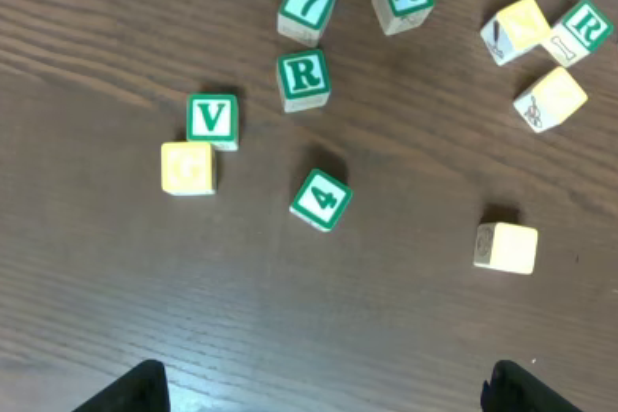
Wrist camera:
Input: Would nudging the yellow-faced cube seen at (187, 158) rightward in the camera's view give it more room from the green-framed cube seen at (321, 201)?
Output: no
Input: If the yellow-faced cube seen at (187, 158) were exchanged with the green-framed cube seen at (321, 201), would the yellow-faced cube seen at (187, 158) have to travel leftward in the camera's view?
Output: no
